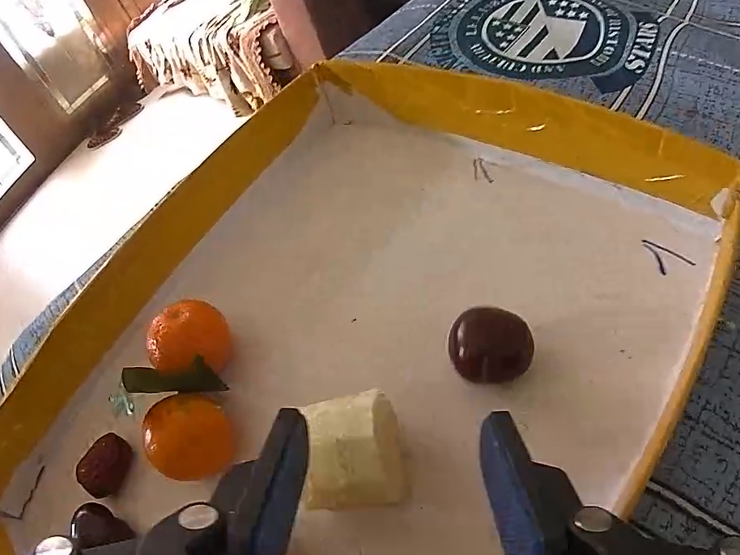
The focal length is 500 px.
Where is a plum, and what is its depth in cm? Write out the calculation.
Pixel: (490, 344)
Edges: (448, 345), (534, 345)
Size in the image = 534 − 448 = 86 px
Physical size ≈ 2.9 cm
Depth = focal length × physical size ÷ size in the image = 500 × 2.9 ÷ 86 = 16.9 cm
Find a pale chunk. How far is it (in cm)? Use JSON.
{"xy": [355, 448], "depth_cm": 14.1}
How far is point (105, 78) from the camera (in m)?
2.438
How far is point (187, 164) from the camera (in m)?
1.799
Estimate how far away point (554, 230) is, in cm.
20.0
